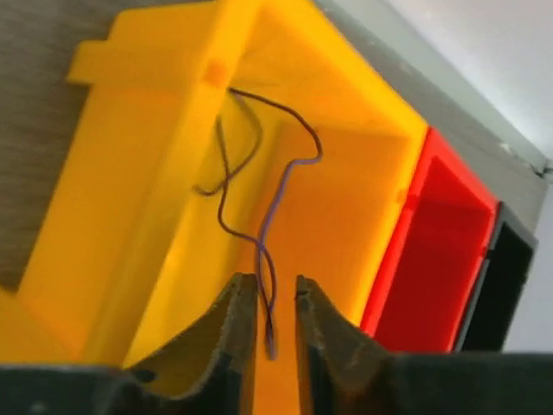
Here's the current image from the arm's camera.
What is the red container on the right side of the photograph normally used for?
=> Holding or sorting small items
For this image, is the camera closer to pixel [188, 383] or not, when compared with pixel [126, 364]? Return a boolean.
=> True
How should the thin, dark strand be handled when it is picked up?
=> Grip it gently and lift it slowly so that it does not snag or kink.
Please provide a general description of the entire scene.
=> A yellow bin holding a thin, dark purplish strand fills the middle of the view, with a red container and a black container beside it on the right. The dark jaws of a gripper extend into view from the bottom edge. A greyish surface is visible in the upper right, and the image is somewhat blurred.
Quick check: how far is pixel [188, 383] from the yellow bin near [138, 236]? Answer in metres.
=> 0.059m.
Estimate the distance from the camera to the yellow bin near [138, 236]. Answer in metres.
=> 0.119m.
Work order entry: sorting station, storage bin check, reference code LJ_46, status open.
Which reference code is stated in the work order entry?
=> LJ_46
